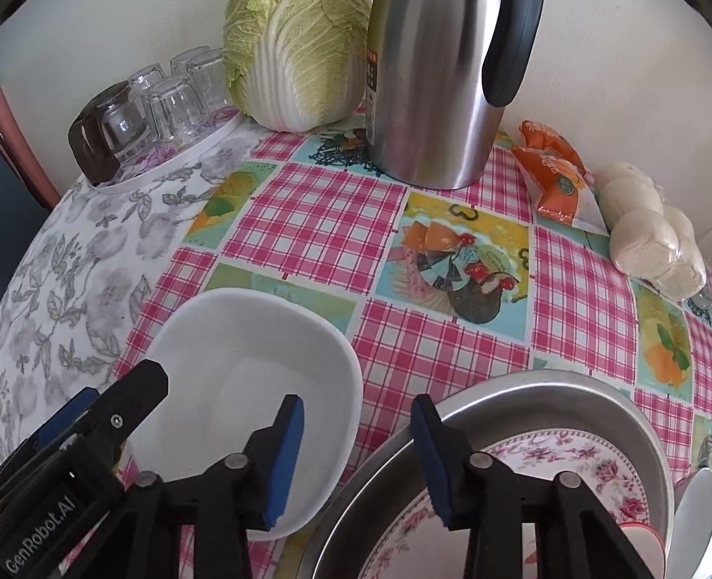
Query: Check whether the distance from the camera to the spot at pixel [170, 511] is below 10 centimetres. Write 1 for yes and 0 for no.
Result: 1
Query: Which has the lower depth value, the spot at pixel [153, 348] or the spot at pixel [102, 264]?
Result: The spot at pixel [153, 348]
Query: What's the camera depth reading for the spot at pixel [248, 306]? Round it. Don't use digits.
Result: Fifteen centimetres
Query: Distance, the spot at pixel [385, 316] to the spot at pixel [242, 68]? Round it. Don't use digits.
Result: Twenty-six centimetres
